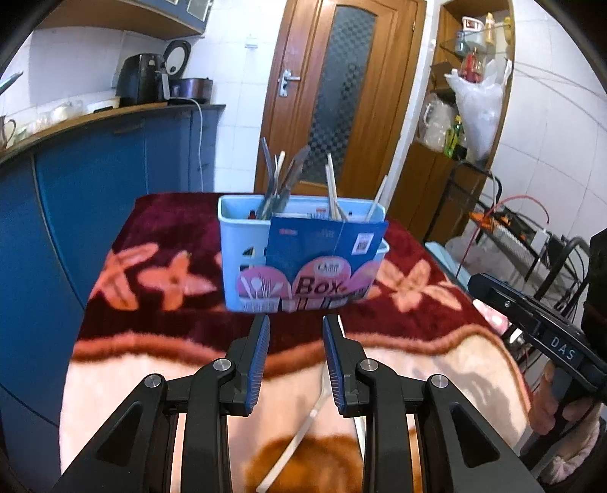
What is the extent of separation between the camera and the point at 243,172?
146.8 centimetres

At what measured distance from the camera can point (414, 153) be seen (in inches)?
44.01

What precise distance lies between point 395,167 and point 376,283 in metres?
1.304

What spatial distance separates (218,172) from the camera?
146.3 centimetres

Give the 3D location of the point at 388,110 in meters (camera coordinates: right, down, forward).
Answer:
(0.557, -0.924, 1.162)

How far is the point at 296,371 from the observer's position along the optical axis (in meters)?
0.201

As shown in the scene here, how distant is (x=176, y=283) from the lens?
26.5cm

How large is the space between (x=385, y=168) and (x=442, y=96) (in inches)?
25.13

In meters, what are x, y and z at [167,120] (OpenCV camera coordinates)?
(-0.529, -0.562, 0.711)

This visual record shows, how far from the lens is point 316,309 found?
0.877ft

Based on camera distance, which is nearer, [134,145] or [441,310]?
[441,310]

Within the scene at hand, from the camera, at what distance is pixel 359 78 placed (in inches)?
41.59

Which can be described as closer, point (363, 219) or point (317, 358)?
point (317, 358)

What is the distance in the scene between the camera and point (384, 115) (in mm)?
1184

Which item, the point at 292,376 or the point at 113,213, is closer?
the point at 292,376

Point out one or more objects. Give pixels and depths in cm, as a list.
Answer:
- light-blue plastic utensil caddy (242, 258): 21.0 cm
- dark-red flowered blanket (159, 235): 32.3 cm
- white utensil handle (303, 428): 15.6 cm

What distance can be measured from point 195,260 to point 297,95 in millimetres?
1289

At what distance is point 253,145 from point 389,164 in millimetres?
888
